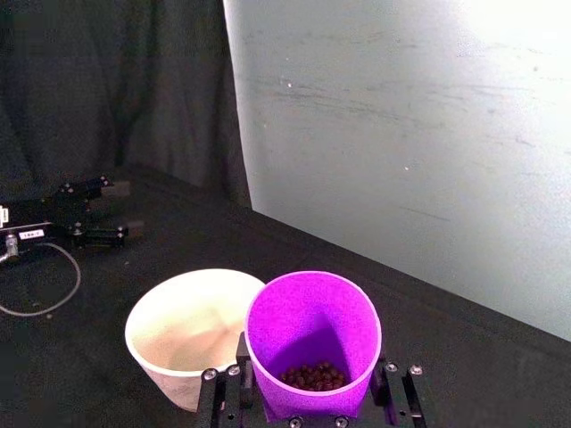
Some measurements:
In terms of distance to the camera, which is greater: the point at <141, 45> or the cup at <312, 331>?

point at <141, 45>

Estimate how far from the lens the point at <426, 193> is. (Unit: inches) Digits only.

28.8

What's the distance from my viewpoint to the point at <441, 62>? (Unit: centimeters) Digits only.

62.7

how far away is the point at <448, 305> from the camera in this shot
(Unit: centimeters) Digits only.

42.6

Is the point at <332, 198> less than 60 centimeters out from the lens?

No.

